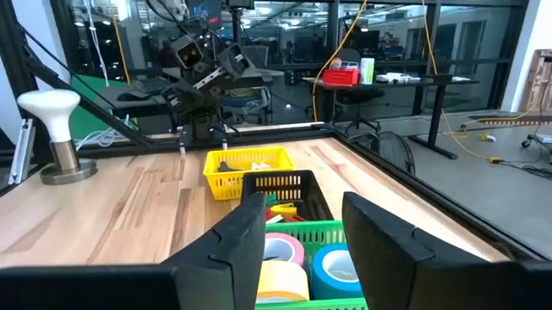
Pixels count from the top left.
my fingertips and the yellow roll @ <282, 280>: how far apart? Answer in a sentence.
I estimate 12.7 cm.
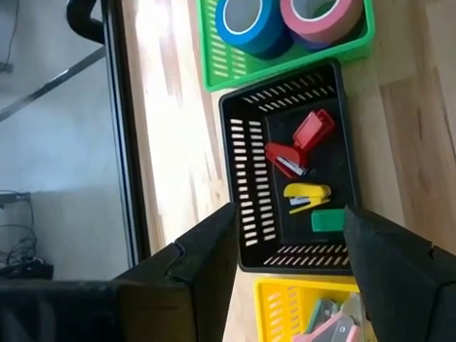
my fingertips and the blue roll @ <252, 29>: how far apart? Answer in a sentence.
I estimate 20.4 cm.
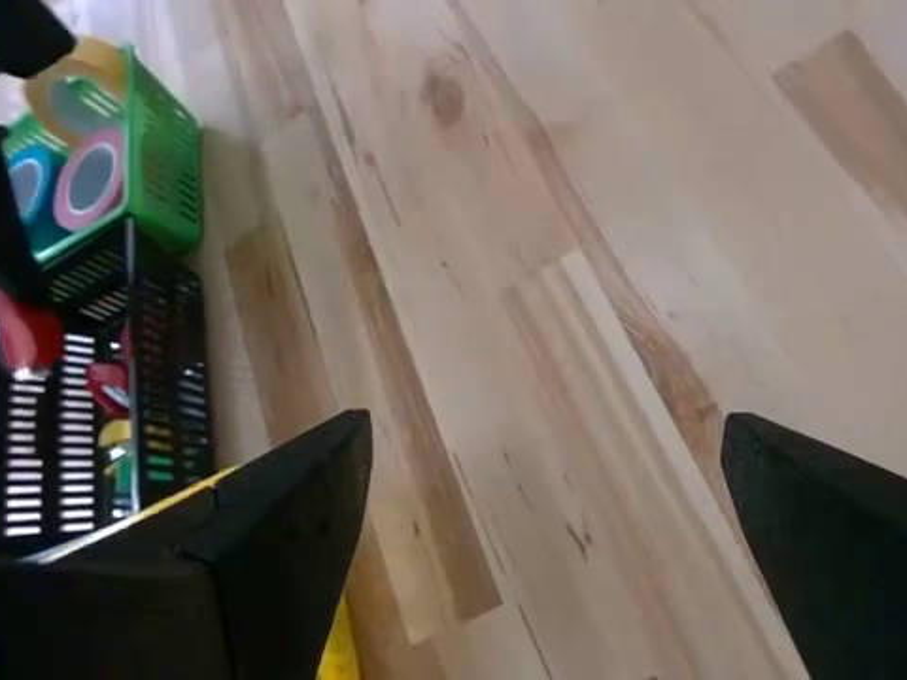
my fingertips and the pink tape roll @ <89, 189>: how far apart? Answer in a sentence.
I estimate 33.1 cm.
